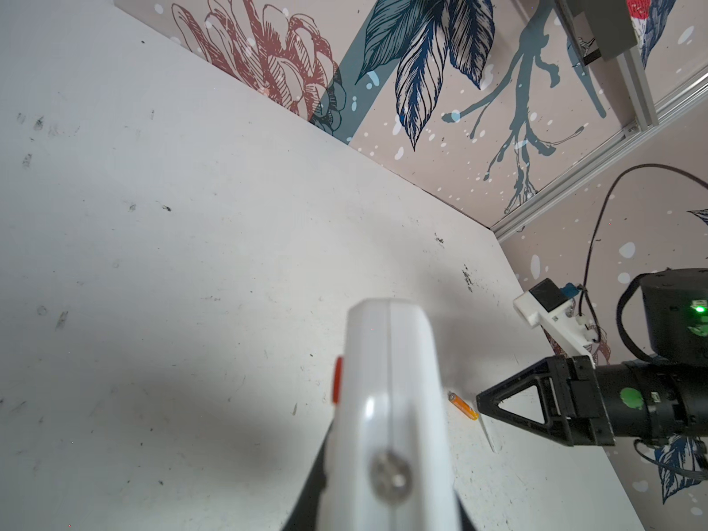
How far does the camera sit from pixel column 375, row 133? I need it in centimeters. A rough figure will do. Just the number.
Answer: 59
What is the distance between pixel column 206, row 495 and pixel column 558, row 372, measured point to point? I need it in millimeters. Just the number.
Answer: 277
